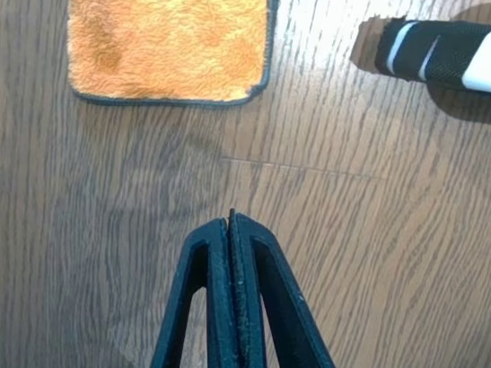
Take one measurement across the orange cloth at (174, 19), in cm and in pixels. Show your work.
Real size ~ 14.0 cm
Opposite edges: (68, 19), (274, 19)
Size in pixels = 274 - 68 = 206 px
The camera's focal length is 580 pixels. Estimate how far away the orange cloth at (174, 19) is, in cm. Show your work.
Depth = focal length * real size / size in pixels = 580 * 14.0 / 206 = 39.4 cm
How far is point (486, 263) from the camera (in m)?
0.454
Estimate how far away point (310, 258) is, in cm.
45.6
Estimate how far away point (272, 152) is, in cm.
42.8
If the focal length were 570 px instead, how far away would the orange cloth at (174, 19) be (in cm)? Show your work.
Depth = focal length * real size / size in pixels = 570 * 14.0 / 206 = 38.7 cm
